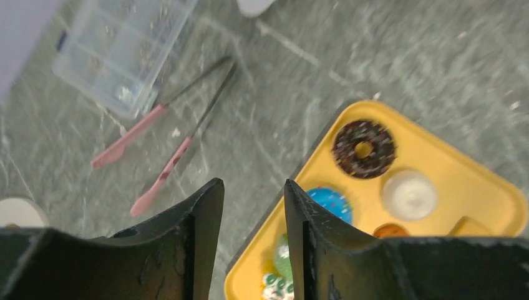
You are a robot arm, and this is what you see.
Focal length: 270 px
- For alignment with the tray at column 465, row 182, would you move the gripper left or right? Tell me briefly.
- My answer: right.
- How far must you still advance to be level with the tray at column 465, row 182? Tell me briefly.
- 3.2 inches or so.
